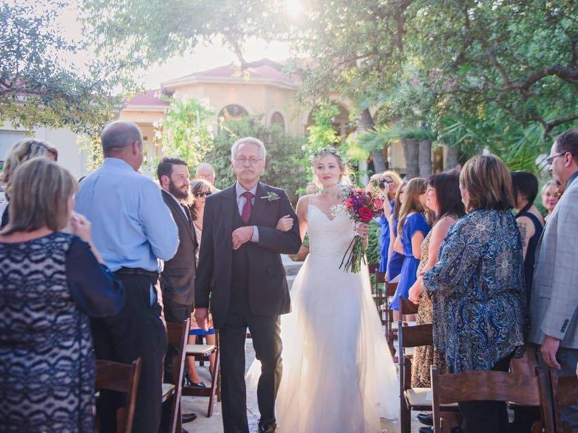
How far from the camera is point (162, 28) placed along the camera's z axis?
1948 centimetres

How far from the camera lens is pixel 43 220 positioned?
2.89 metres

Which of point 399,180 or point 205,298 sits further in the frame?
point 399,180

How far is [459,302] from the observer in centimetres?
415

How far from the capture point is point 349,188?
573 cm

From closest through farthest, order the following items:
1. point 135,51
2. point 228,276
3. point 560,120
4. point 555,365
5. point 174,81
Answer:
point 555,365, point 228,276, point 560,120, point 135,51, point 174,81

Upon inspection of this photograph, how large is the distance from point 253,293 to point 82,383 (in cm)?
224

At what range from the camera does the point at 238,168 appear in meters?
5.33

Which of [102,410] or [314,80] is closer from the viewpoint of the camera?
[102,410]

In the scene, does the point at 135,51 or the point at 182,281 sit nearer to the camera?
the point at 182,281

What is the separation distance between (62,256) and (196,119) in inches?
601

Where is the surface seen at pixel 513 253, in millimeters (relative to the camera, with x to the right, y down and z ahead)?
(1428, 234, 4045)

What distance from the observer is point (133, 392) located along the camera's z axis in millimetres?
3333

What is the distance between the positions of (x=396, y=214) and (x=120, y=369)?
205 inches

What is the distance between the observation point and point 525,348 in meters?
4.31

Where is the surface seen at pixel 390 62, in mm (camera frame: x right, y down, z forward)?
(1422, -2156, 8940)

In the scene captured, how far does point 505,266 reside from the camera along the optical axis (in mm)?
4011

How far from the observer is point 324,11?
8603 mm

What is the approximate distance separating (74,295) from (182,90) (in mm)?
23967

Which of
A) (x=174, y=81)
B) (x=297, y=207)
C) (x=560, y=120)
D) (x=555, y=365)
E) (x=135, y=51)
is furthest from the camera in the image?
(x=174, y=81)

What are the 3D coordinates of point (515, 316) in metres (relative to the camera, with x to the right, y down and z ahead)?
(1.44, 0.63, 4.05)

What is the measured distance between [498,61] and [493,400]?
6429 millimetres

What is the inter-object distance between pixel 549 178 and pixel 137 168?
9333 mm
